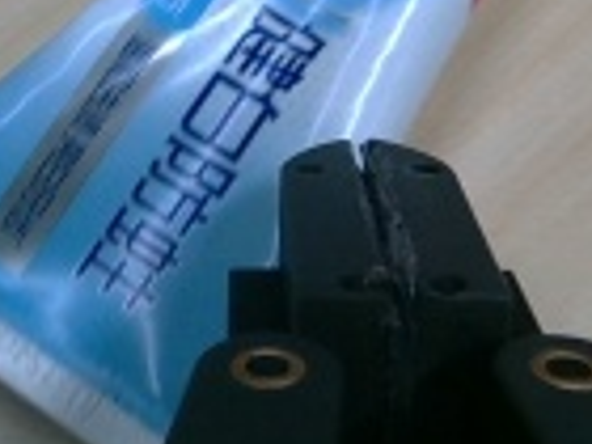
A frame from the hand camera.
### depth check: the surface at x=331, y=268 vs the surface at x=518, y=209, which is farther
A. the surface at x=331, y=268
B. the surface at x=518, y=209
B. the surface at x=518, y=209

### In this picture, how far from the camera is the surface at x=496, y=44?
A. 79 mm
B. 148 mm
B. 148 mm

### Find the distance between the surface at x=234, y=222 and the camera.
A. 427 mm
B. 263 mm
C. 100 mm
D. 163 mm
C. 100 mm

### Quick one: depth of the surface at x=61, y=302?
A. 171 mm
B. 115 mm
B. 115 mm

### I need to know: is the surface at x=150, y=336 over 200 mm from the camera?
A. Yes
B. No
B. No

